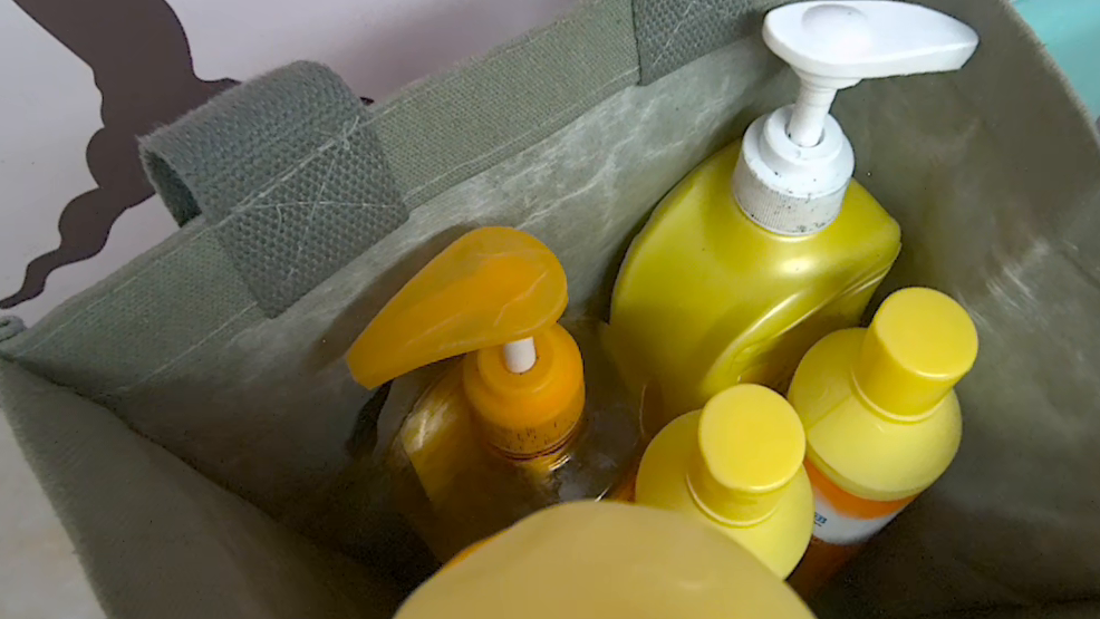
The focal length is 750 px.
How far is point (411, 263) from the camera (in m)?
0.197
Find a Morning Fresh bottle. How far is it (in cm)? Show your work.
Location: (762, 254)
Edges: (701, 165), (885, 274)
Span in the image = √((885 - 701)² + (274 - 165)²) = 214 px
Real span ≈ 7.1 cm
Distance from the camera = focal length · real span / span in the image = 750 · 7.1 / 214 = 24.9 cm
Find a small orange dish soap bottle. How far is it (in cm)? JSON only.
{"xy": [517, 436], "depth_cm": 21.9}
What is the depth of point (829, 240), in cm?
24.6
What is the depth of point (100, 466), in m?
0.144
